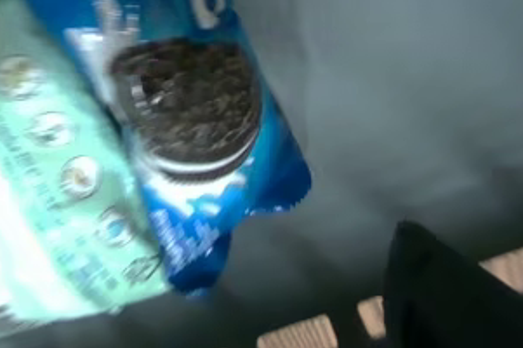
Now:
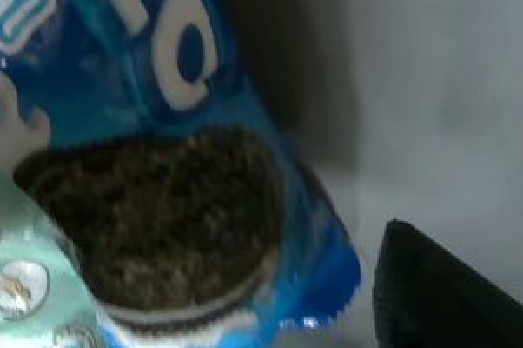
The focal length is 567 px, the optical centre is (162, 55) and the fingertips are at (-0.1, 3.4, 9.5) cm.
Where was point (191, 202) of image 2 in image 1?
[210, 86]
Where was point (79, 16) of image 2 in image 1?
out of view
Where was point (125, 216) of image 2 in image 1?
[173, 89]
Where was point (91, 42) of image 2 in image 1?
out of view
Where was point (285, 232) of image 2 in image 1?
[263, 120]
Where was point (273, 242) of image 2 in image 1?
[256, 125]
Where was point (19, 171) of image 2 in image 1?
[114, 60]
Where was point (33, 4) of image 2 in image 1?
out of view
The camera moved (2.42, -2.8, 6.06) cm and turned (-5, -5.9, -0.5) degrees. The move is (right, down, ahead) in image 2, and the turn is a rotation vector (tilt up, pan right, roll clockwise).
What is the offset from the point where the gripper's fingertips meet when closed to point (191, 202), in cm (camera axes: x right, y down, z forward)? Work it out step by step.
Match in image 1: (210, 86)
Lens distortion: small
With the camera's turn undone = (210, 86) rotated by (5, 5.9, 0.5) degrees = (269, 37)
Disparity in y = 37 - 202 = -165 px
Pixels from centre = 37 - 55 = -18 px
Depth = (focal length × move down - pixels from centre × move ahead) / disparity = (567 × (-2.8) - (-18) × 6.06) / (-165) = (-1587.6 - (-109.08)) / (-165) = -1478.52 / (-165) = 9.0 cm
Right of the camera = (x - centre x) × depth / focal length = (191 - 162) × 9.0 / 567 = 0.5 cm
Down from the camera = (y - centre y) × depth / focal length = (202 - 55) × 9.0 / 567 = 2.3 cm
From the fingertips = (right, down, depth) - fingertips = (0.5, 2.3, 9.0) - (-0.1, 3.4, 9.5) = (0.6, -1.1, -0.5) cm
Would closing now pinch that exact spot? maybe
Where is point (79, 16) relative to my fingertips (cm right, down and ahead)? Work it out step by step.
Match in image 1: out of view, so can't triangulate
Depth ≈ 8.8 cm
Right of the camera = (x - centre x) × depth / focal length = (79 - 162) × 8.8 / 567 = -1.3 cm
Down from the camera = (y - centre y) × depth / focal length = (16 - 55) × 8.8 / 567 = -0.6 cm
From the fingertips = (right, down, depth) - fingertips = (-1.3, -0.6, 8.8) - (-0.1, 3.4, 9.5) = (-1.2, -4.0, -0.7) cm
Would closing now pinch that exact spot? no
